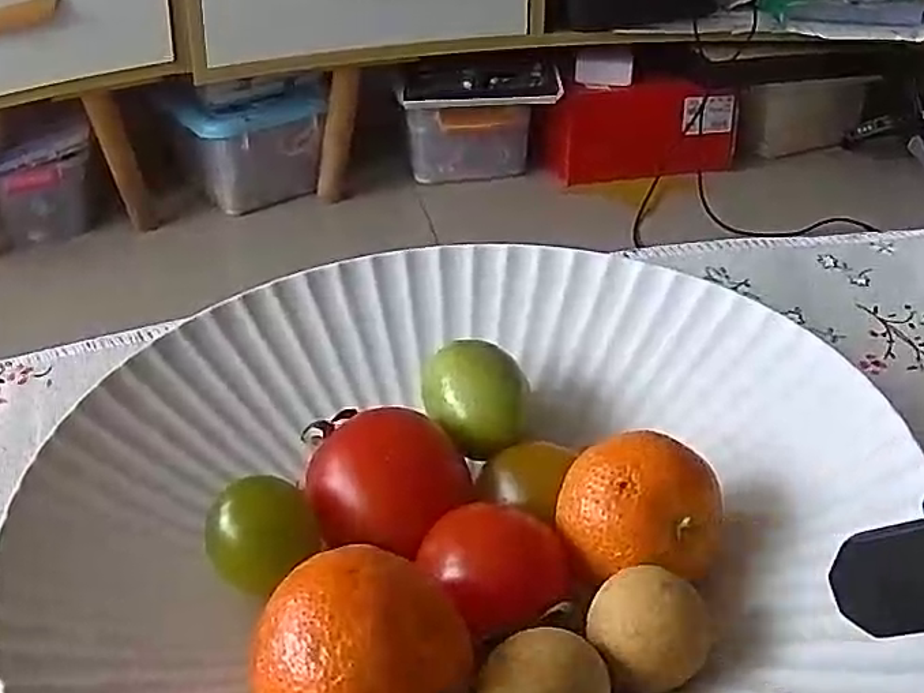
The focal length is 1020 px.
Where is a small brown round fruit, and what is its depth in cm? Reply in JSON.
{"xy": [646, 624], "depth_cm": 18.9}
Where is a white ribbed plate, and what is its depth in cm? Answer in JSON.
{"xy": [116, 636], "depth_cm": 19.0}
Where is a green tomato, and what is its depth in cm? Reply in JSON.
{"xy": [260, 531], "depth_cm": 20.7}
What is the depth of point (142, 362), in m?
0.243
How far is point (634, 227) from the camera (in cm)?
109.8
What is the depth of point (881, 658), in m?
0.185
